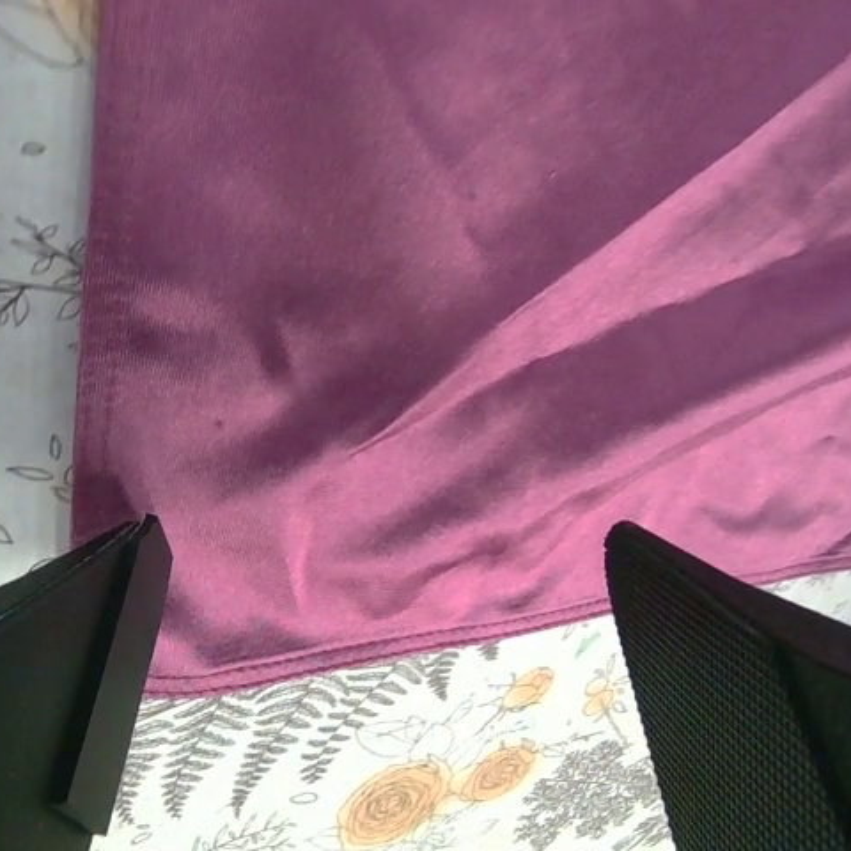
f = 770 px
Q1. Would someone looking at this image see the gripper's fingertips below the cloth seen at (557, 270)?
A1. Yes.

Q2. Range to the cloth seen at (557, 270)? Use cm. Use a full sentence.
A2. Judging by eye, the cloth seen at (557, 270) is 16.9 centimeters from the camera.

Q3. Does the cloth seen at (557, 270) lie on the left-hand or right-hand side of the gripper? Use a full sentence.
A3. Relative to my fingers, the cloth seen at (557, 270) is on my right.

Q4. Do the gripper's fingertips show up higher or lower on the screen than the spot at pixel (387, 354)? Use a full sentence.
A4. In the camera image, the gripper's fingertips appear lower than the spot at pixel (387, 354).

